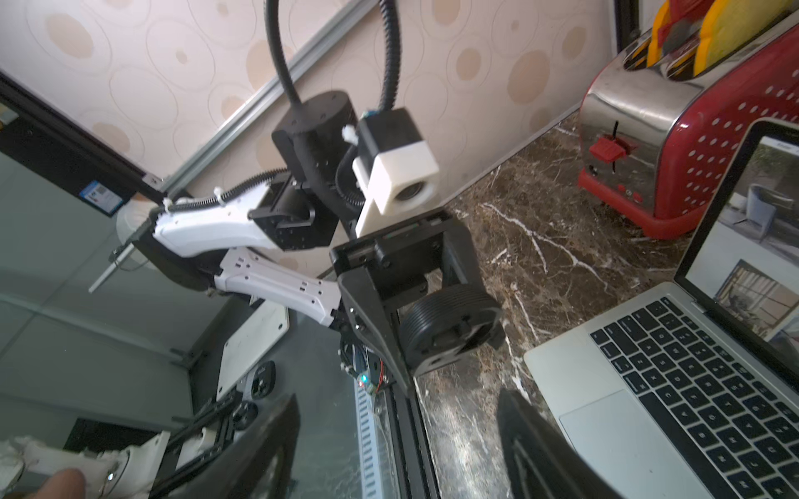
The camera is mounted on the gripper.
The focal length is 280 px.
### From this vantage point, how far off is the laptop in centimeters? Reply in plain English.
The camera is 31.5cm from the laptop.

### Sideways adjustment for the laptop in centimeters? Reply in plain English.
Roughly 30.6cm to the right for the laptop.

